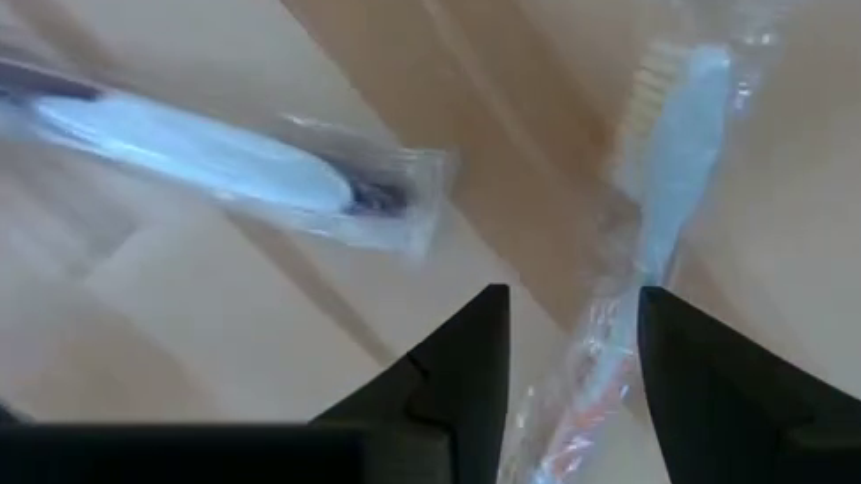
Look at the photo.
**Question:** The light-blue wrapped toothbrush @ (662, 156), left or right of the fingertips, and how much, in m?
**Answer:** 0.018 metres right

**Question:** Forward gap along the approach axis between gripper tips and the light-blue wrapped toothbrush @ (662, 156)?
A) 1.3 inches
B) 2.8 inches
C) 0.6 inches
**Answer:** C

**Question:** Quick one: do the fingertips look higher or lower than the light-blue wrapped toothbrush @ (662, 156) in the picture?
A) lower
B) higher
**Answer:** A

